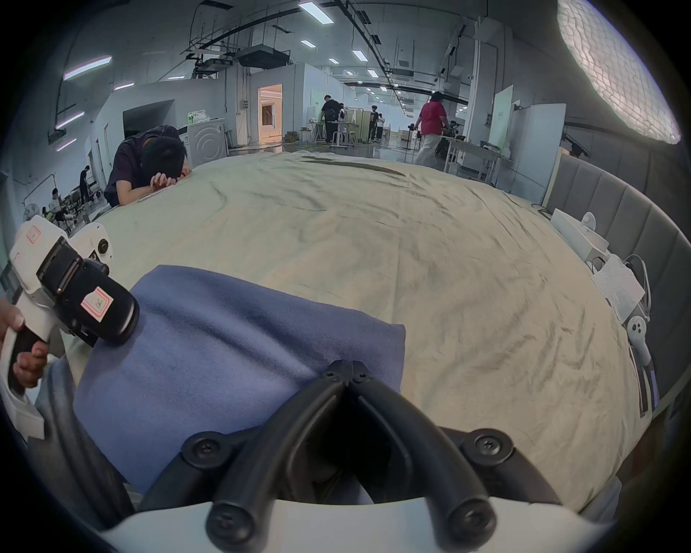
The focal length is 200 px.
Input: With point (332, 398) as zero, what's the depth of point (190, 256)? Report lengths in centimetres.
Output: Roughly 14.3 centimetres.
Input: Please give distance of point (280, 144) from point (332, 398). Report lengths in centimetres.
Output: Roughly 695.1 centimetres.
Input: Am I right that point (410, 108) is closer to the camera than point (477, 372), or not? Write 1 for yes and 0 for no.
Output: 0
